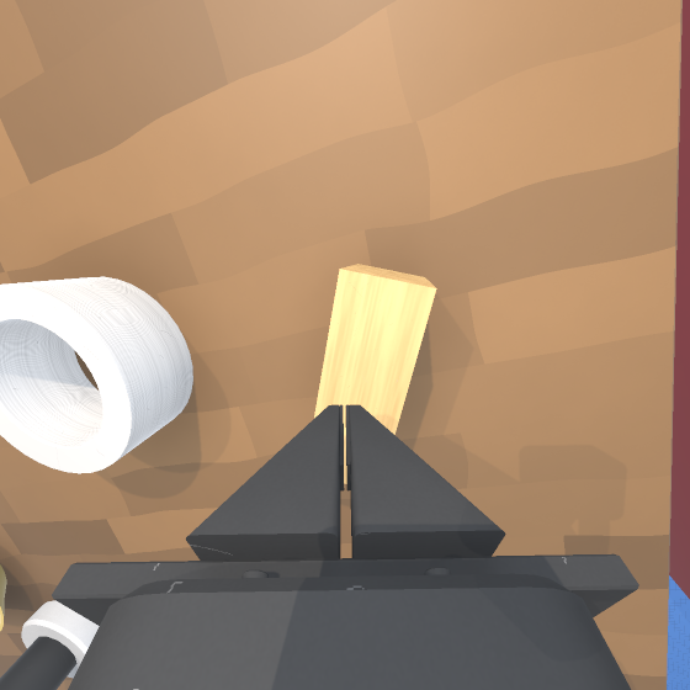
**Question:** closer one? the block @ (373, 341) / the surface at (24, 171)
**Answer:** the block @ (373, 341)

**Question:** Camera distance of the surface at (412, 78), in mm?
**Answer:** 127 millimeters

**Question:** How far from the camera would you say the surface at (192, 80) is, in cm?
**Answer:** 14.3 centimeters

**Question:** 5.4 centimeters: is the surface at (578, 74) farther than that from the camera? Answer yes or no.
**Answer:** yes

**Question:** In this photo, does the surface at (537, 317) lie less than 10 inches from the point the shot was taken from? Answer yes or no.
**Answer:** yes

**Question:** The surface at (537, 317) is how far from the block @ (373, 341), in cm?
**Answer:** 9.3 centimeters

